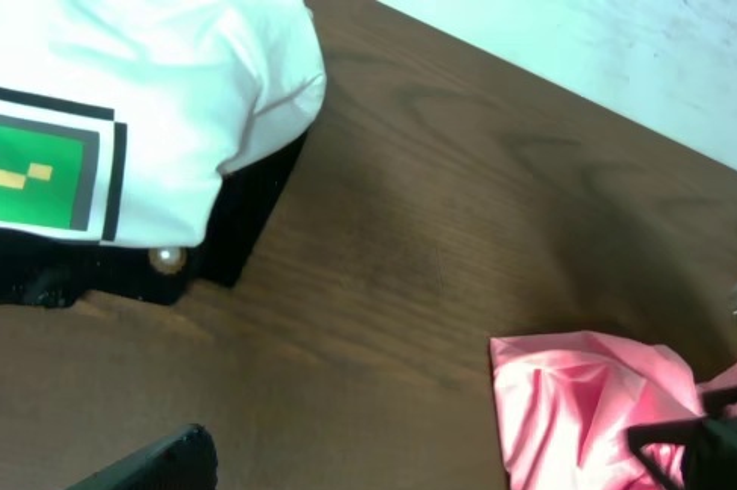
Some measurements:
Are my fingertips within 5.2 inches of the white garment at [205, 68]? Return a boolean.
False
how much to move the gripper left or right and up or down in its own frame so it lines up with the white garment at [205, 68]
5.2 inches left, 2.1 inches up.
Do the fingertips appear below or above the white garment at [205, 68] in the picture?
Below.
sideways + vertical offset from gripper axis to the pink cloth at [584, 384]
4.4 inches right, 6.7 inches down.
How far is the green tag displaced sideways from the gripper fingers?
8.0 inches left.
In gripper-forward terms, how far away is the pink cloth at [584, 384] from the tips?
9.1 inches.
